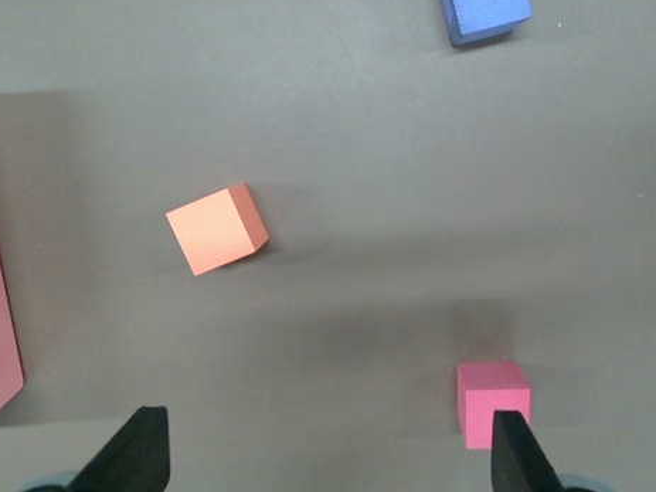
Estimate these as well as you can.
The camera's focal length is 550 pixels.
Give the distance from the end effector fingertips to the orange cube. 335mm
